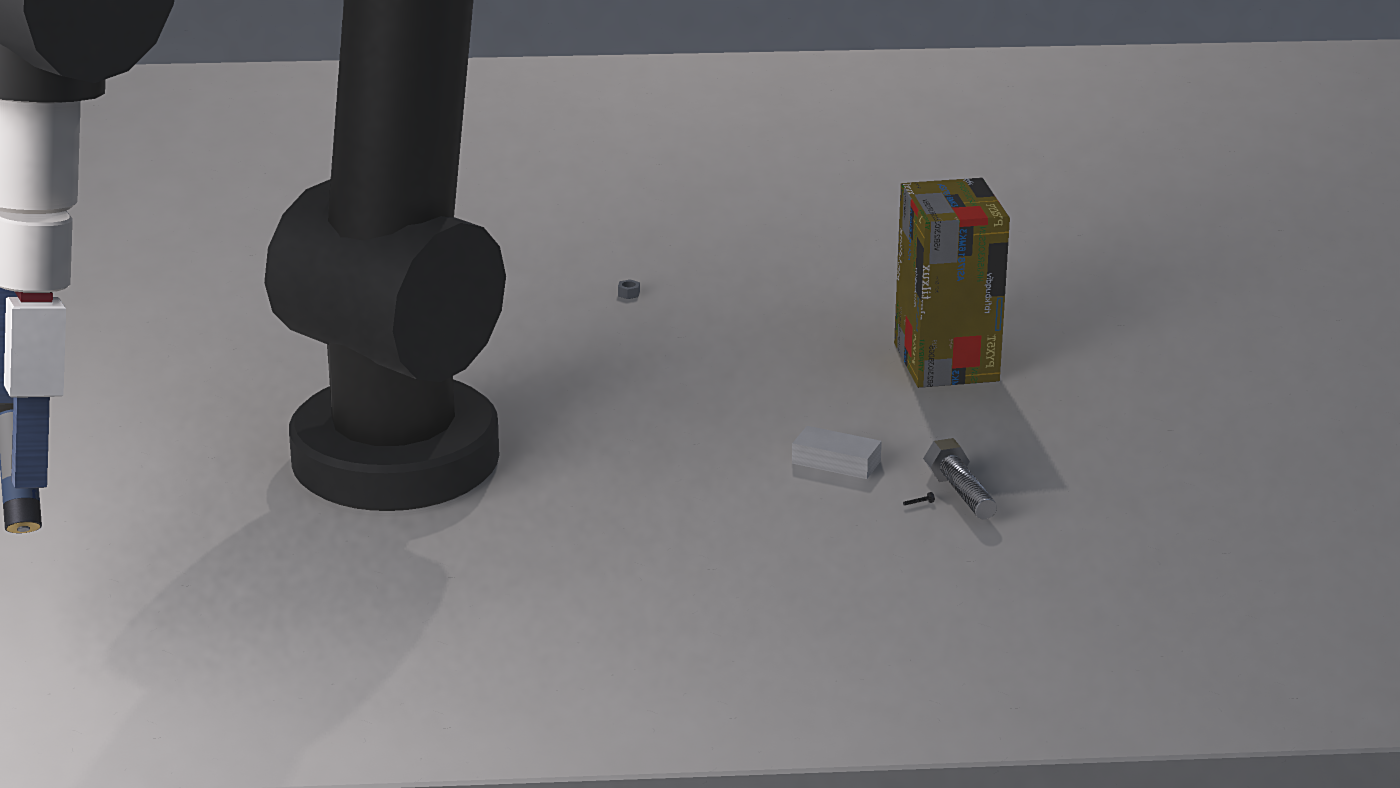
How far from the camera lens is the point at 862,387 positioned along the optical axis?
193.8 centimetres

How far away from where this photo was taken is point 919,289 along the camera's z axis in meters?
1.907

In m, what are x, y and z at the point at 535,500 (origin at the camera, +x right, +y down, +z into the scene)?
(-0.110, 0.071, 1.791)

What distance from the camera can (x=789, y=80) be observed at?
248.2 cm

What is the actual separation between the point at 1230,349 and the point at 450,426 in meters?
0.595

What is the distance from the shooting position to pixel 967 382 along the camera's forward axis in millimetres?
1942

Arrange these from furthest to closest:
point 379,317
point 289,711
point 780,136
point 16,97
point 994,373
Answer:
point 780,136 > point 994,373 > point 379,317 > point 289,711 > point 16,97

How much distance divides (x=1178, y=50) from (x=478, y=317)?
40.53 inches

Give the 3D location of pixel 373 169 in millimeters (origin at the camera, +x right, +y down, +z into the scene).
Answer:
(-208, -143, 1707)

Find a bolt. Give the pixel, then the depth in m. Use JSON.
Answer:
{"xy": [959, 476], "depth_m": 1.784}

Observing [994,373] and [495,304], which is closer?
[495,304]

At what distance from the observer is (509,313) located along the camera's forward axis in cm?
204.4

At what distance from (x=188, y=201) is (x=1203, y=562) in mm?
944

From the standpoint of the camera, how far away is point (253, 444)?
185.9 cm

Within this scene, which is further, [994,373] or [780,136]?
[780,136]

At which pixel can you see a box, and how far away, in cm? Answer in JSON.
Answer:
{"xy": [951, 281], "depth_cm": 190.1}

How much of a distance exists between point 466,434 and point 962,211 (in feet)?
1.272

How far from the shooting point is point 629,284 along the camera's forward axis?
207.7cm

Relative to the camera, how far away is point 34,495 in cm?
155.2
